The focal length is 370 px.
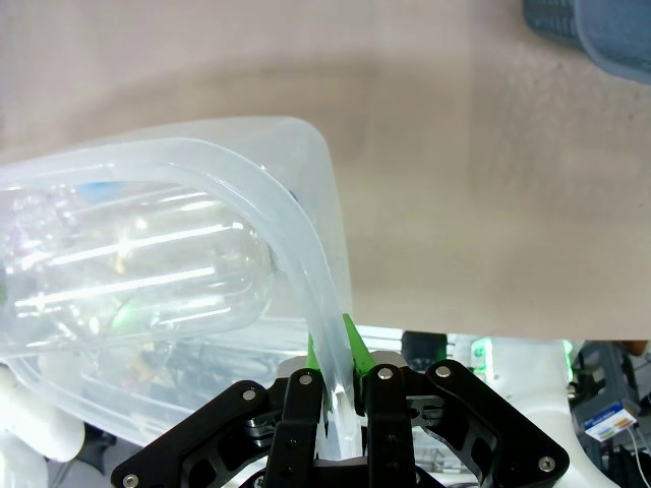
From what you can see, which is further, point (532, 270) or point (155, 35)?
point (532, 270)

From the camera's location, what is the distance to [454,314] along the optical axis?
376 millimetres

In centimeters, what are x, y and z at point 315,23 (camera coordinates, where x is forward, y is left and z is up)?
(24.6, 0.8, 17.4)

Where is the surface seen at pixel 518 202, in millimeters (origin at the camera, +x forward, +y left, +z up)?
(291, -167, 43)

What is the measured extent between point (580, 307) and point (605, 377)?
54.50 inches

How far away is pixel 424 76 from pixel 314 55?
0.086 meters

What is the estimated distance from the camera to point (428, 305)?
1.237 ft

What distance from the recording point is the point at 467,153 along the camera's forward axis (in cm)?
27.9

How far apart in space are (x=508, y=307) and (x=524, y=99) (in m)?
0.214

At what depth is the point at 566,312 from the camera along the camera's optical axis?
34.3 centimetres

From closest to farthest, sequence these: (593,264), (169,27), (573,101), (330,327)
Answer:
(330,327) → (573,101) → (169,27) → (593,264)

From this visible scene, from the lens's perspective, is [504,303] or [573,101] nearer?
[573,101]

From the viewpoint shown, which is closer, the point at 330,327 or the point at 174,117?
the point at 330,327

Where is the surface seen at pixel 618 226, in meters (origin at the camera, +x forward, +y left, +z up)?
(0.274, -0.280, 0.025)

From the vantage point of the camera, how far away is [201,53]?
27.4cm

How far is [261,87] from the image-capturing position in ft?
0.932

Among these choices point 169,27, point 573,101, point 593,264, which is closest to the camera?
point 573,101

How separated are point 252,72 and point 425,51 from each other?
14.0cm

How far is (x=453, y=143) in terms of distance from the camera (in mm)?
277

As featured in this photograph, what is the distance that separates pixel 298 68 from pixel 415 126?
0.104m

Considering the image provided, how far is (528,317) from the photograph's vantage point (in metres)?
0.358

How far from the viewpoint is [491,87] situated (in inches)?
9.61

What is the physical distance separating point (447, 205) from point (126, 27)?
34.3cm
